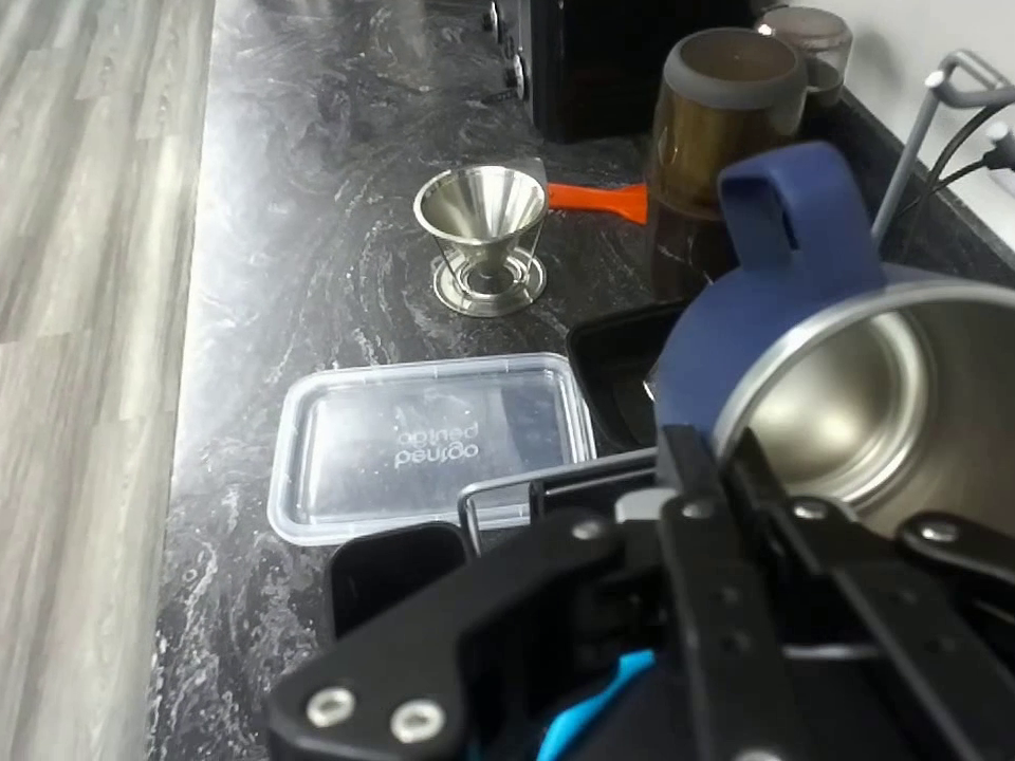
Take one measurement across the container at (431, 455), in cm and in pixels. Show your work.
Real size ≈ 22.2 cm
Edge pixels: (271, 468), (587, 415)
Size in pixels = sqrt((587 - 271)^2 + (468 - 415)^2) = 320 px
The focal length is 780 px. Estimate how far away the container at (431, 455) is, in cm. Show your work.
Depth = focal length * real size / size in pixels = 780 * 22.2 / 320 = 54.1 cm
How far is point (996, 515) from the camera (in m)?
0.191
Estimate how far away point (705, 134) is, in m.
0.519
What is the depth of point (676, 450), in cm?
15.6
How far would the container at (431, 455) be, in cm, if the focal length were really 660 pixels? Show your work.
Depth = focal length * real size / size in pixels = 660 * 22.2 / 320 = 45.8 cm
